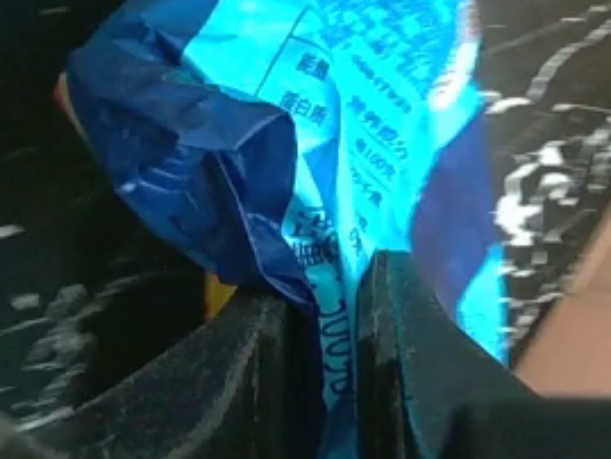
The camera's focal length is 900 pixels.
Please give distance of the spot at pixel (553, 341) from the spot at pixel (7, 401). Measure in centimeters. A rough figure will do.
Answer: about 21cm
Guess how far the spot at pixel (121, 294) is from the lens. Measure in centimeters. A rough figure will do.
Answer: about 23cm
Which one is closer to the lens, the spot at pixel (553, 341) or the spot at pixel (80, 26), in this image?
Answer: the spot at pixel (80, 26)
Which is the more distant of the spot at pixel (275, 194) and the spot at pixel (446, 130)?
Answer: the spot at pixel (446, 130)
Of the spot at pixel (7, 401) and the spot at pixel (244, 126), which lies nearer to the camera?
Answer: the spot at pixel (244, 126)
